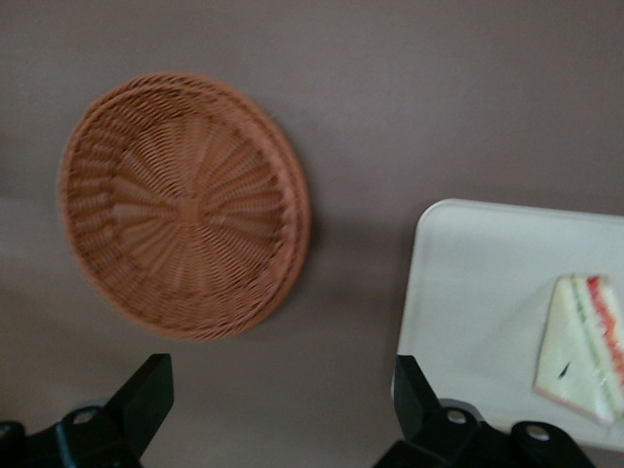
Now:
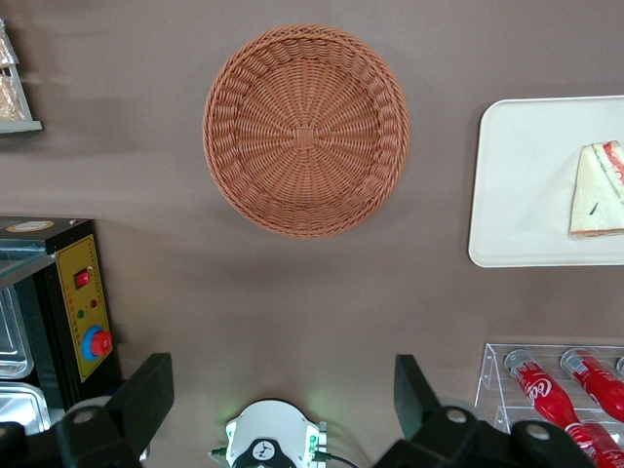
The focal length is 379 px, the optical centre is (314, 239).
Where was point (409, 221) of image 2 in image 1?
[317, 334]
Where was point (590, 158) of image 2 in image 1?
[566, 295]
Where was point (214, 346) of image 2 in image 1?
hidden
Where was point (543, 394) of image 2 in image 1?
out of view
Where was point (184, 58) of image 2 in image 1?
[63, 97]
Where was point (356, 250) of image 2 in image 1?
[249, 358]
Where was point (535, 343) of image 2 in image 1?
out of view
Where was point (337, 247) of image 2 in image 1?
[226, 350]
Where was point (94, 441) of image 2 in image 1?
on the gripper
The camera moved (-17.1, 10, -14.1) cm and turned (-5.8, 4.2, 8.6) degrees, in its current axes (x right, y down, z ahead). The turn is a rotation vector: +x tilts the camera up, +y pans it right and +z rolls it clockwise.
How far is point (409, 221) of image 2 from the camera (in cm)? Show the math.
Match in image 1: (317, 334)
Lens distortion: small
Without the rotation = (317, 334) rotated by (5.8, -4.2, -8.6) degrees = (301, 295)
Disparity in x = 301 - 409 = -108 px
Pixels from centre = 301 - 314 = -13 px
Depth = (focal length × move right - pixels from centre × move ahead) / disparity = (379 × (-17.1) - (-13) × (-14.1)) / (-108) = (-6480.9 - 183.3) / (-108) = -6664.2 / (-108) = 61.7 cm
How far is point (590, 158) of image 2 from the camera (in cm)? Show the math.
Match in image 1: (566, 295)
Lens distortion: small
Without the rotation = (566, 295) rotated by (5.8, -4.2, -8.6) degrees = (529, 220)
Disparity in y = 220 - 158 = 62 px
Pixels from centre = 220 - 239 = -19 px
Depth = (focal length × move down - pixels from centre × move ahead) / disparity = (379 × 10 - (-19) × (-14.1)) / 62 = (3790 - 267.9) / 62 = 3522.1 / 62 = 56.8 cm
